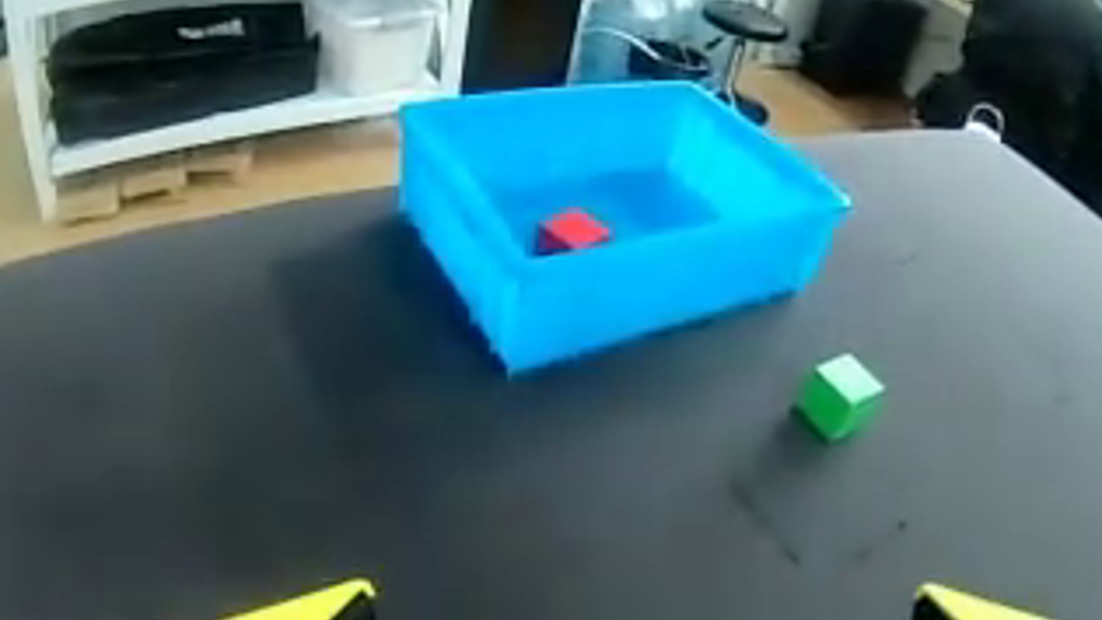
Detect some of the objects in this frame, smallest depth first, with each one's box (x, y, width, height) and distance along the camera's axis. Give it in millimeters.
green cube: [798, 354, 87, 87]; 365 mm
red cube: [535, 210, 77, 46]; 406 mm
blue plastic bin: [399, 84, 451, 287]; 517 mm
wooden pallet: [56, 144, 196, 80]; 1379 mm
white metal shelf: [49, 84, 395, 95]; 1675 mm

